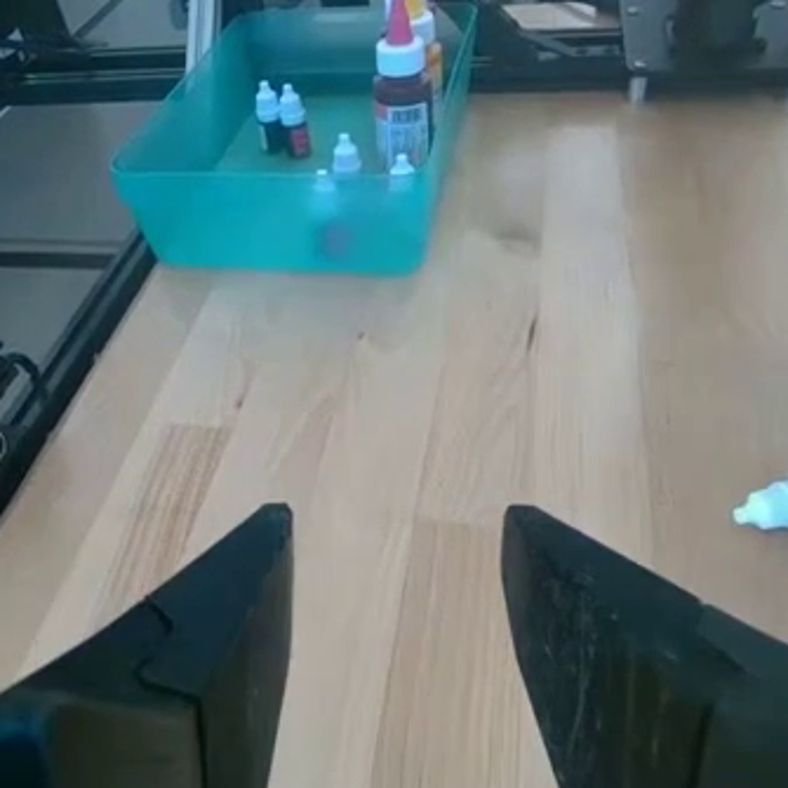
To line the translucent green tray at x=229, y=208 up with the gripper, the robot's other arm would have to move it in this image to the right.
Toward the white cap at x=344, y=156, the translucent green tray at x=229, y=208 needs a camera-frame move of 2.6 inches right, 1.6 inches up and 1.4 inches forward.
